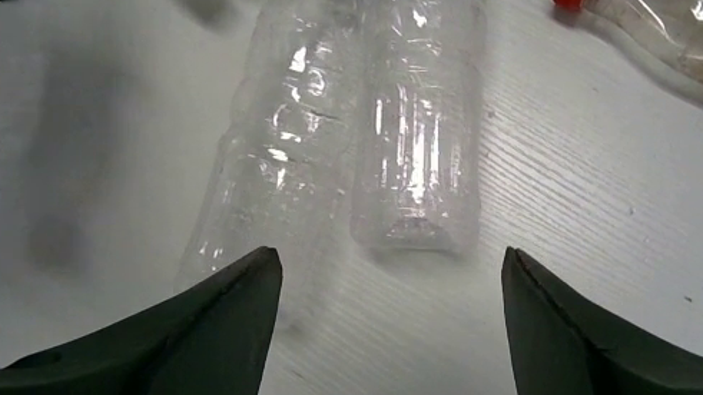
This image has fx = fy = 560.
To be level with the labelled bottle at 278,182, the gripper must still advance 4.9 in.
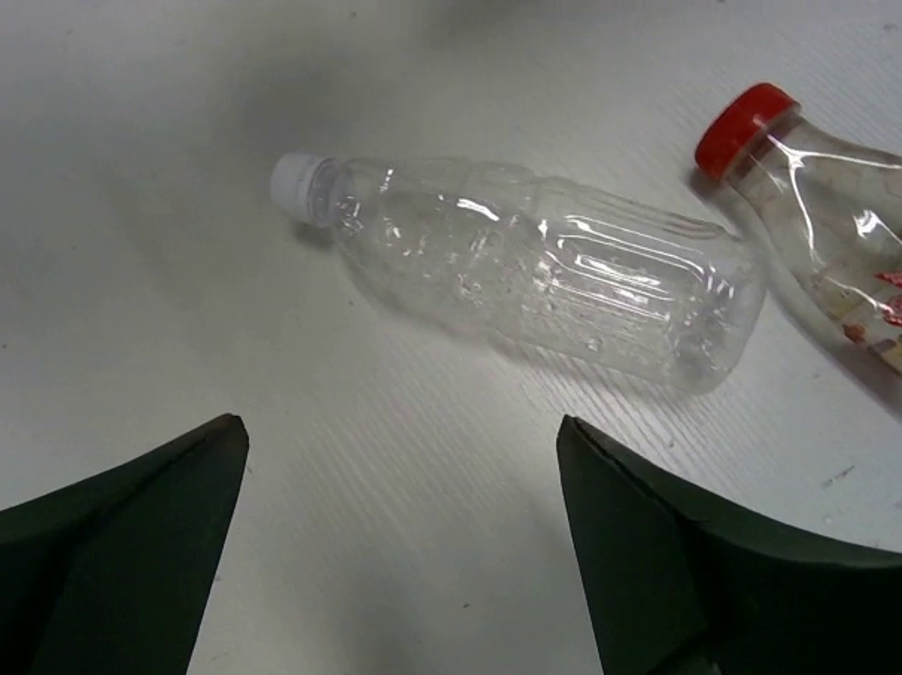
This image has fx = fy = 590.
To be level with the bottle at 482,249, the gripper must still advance 5.5 in.
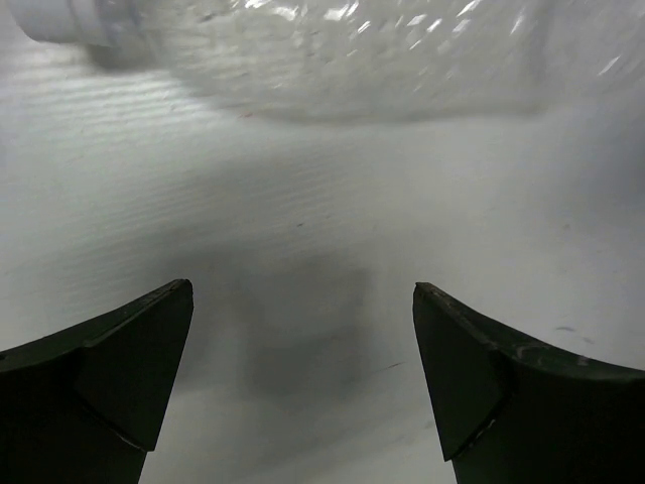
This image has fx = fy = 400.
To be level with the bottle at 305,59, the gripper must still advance 3.2 in.
